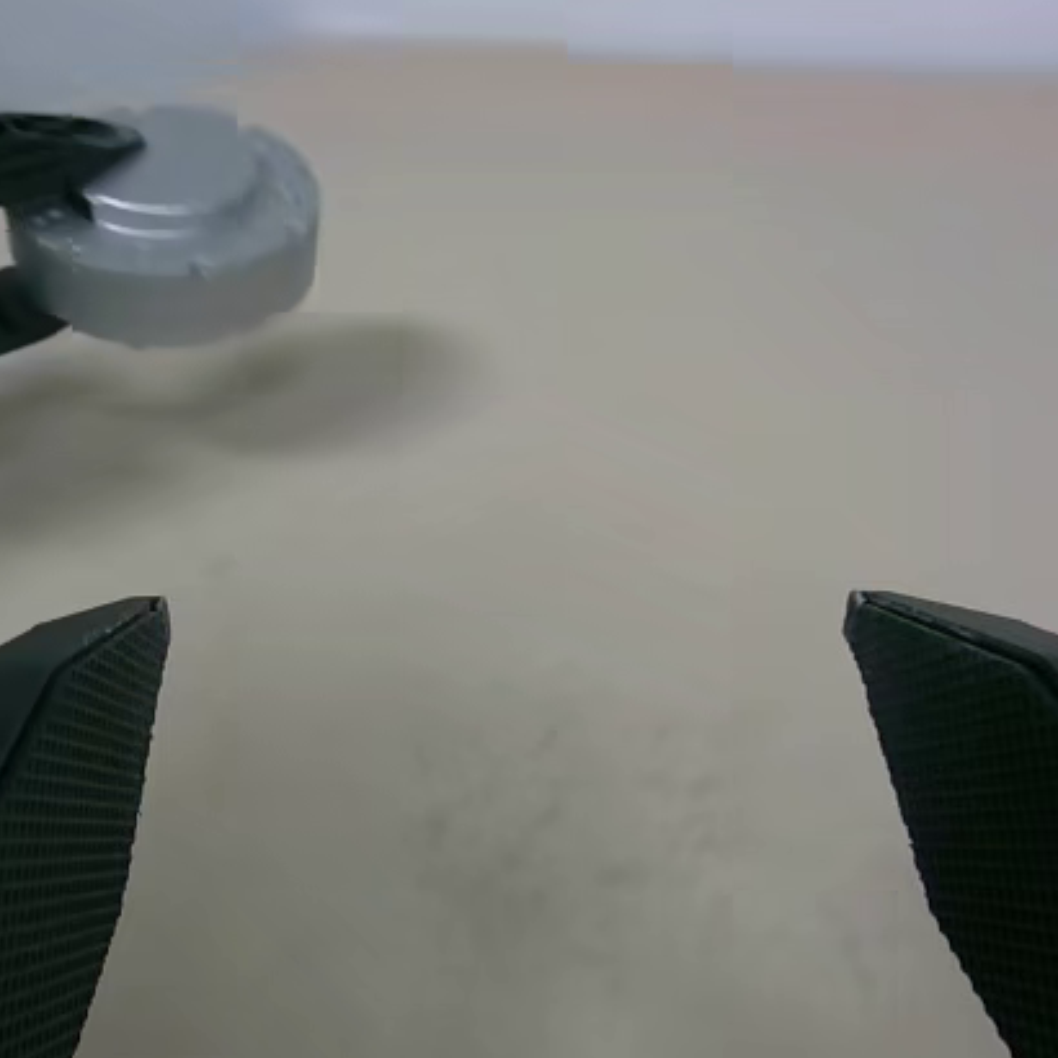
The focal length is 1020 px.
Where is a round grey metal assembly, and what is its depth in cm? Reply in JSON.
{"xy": [166, 225], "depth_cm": 26.7}
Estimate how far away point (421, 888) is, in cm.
20.2
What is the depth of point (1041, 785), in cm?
7.3
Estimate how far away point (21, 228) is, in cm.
27.1
